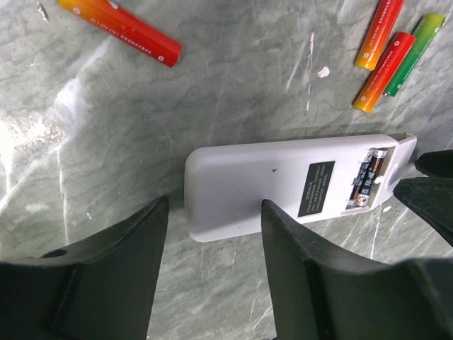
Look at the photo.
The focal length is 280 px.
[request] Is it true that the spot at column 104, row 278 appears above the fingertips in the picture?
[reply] No.
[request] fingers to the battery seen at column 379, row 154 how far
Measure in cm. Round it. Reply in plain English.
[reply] The battery seen at column 379, row 154 lies roughly 11 cm from the fingertips.
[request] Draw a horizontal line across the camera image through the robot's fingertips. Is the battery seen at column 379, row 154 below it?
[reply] No.
